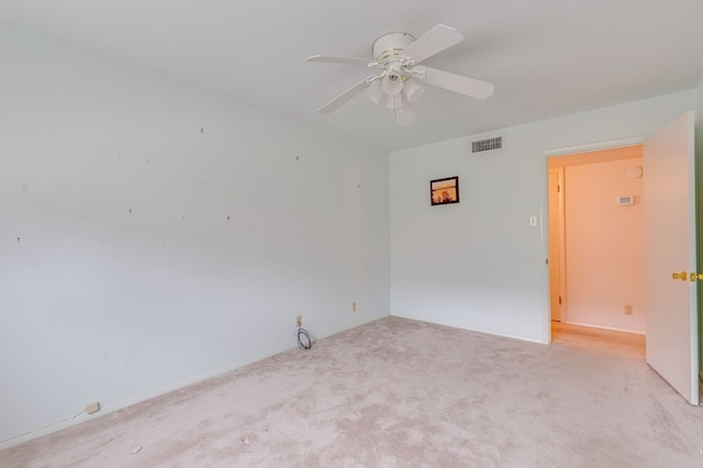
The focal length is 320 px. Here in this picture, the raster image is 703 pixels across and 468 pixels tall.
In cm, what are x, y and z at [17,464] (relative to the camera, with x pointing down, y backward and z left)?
(119, -168, 174)

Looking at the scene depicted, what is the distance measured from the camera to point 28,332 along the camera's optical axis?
187cm

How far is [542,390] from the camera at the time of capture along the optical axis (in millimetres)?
2395

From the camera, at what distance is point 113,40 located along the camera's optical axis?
1965mm

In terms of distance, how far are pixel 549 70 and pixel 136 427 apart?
3.65 metres

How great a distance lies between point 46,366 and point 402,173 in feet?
13.0

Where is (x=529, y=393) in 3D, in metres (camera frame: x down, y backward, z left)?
(1.16, -2.35, -1.30)

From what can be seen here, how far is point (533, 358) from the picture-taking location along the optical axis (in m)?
3.00

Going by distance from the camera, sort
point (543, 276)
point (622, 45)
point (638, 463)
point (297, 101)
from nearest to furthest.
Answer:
1. point (638, 463)
2. point (622, 45)
3. point (297, 101)
4. point (543, 276)

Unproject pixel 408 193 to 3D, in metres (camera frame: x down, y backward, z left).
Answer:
(-0.56, -4.47, -0.78)

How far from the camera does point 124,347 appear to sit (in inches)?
87.5

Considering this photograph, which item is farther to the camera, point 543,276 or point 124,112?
point 543,276

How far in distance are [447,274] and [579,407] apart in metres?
2.11

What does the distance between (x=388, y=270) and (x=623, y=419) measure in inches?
115

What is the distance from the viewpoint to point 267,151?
3.11 m

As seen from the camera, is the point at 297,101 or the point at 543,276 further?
the point at 543,276

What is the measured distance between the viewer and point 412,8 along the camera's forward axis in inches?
65.4

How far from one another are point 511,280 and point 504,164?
1317 mm

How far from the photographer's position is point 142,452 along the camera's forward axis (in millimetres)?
1757

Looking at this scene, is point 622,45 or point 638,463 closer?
point 638,463

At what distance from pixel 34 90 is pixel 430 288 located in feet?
13.3

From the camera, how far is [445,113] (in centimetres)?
313

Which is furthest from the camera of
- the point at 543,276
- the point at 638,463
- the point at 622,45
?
the point at 543,276
